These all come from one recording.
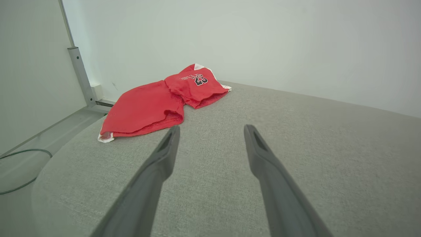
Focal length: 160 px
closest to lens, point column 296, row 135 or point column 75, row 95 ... Point column 296, row 135
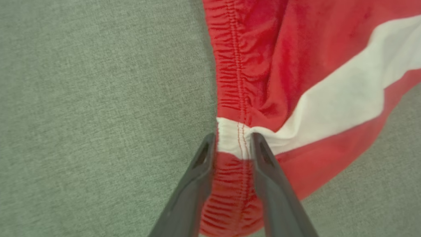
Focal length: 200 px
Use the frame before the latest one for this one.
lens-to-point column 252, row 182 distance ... 9 in
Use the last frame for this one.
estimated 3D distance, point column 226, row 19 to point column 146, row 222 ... 5 in
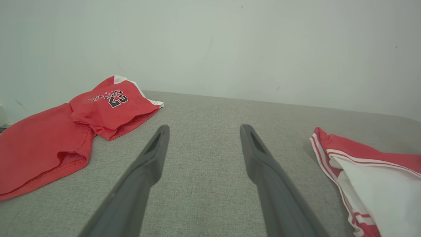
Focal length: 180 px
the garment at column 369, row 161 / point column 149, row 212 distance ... 12 in
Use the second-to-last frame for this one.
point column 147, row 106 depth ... 5 in
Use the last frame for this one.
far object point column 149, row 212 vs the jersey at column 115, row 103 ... The jersey at column 115, row 103
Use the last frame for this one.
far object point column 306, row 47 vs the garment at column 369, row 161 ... Point column 306, row 47
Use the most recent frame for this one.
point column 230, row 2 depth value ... 22 in
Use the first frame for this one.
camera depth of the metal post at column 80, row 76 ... 31 in
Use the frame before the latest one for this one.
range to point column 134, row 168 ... 5 in
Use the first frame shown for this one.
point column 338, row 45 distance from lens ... 22 in
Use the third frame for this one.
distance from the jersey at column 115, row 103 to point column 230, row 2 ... 19 in
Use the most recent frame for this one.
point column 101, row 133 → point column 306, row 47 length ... 26 in
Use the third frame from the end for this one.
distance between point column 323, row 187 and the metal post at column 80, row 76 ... 41 in
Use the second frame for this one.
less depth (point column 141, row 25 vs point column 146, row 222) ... Point column 146, row 222
